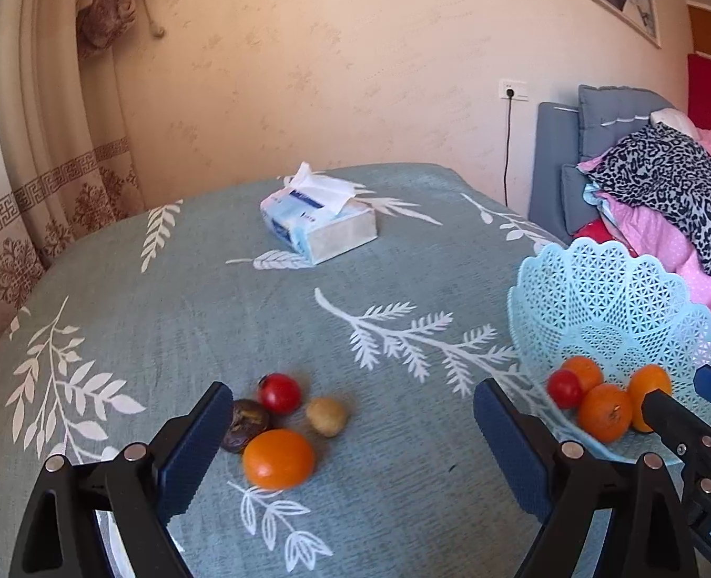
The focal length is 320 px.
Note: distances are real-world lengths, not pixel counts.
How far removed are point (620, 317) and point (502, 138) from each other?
1290 mm

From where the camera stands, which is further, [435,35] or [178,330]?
[435,35]

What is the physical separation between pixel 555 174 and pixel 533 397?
145.5 cm

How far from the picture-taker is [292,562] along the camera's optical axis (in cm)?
12.8

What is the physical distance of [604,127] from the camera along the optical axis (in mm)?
1031

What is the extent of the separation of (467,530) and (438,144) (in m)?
1.295

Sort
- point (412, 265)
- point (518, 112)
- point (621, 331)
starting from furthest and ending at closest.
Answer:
point (518, 112) → point (412, 265) → point (621, 331)

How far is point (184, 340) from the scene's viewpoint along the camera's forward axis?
26.9 centimetres

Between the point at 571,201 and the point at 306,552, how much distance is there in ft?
5.151

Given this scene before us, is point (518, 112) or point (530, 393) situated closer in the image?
point (530, 393)

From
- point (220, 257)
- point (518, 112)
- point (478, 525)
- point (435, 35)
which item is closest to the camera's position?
point (478, 525)

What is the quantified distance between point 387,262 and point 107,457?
327mm

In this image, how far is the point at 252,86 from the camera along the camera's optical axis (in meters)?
0.883

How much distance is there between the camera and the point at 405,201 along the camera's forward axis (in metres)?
0.474

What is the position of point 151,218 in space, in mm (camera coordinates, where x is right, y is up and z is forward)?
(-339, 119, 453)

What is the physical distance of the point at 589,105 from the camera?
99.3cm

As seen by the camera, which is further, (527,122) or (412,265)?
(527,122)

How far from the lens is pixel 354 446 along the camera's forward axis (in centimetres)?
19.0

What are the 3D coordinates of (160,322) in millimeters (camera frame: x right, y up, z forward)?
(-199, -33, 286)

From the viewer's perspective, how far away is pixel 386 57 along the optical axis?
94.3 cm

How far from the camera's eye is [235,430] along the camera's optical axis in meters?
0.179

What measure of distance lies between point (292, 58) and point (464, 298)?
39.82 inches

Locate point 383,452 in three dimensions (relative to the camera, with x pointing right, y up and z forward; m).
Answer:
(0.018, -0.103, 0.185)
